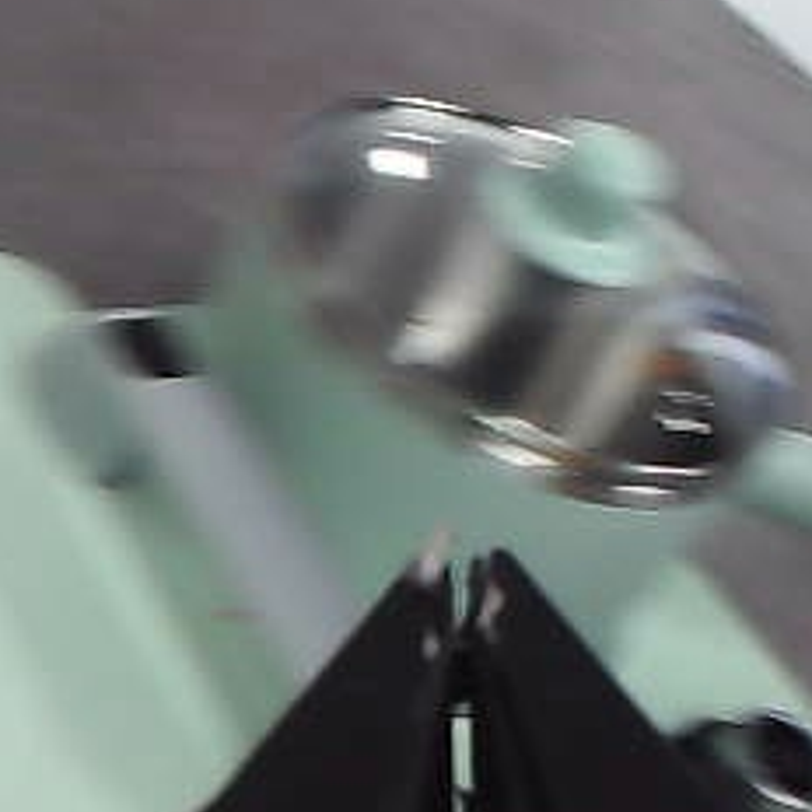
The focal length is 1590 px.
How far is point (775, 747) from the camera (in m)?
0.433
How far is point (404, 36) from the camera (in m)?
0.888
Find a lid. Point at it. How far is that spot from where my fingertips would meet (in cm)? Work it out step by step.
Where the fingertips would meet: at (473, 607), depth ≈ 12.3 cm
Lid: at (498, 267), depth ≈ 40.6 cm
Forward = object depth − fingertip depth = 40.6 − 12.3 = 28.3 cm
Right of the fingertips ≈ 0.9 cm
Down from the fingertips ≈ -1.9 cm
Straight-line distance = √(forward² + right² + down²) = √(28.3² + 0.9² + (-1.9)²) = 28.4 cm
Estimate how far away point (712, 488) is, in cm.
39.2
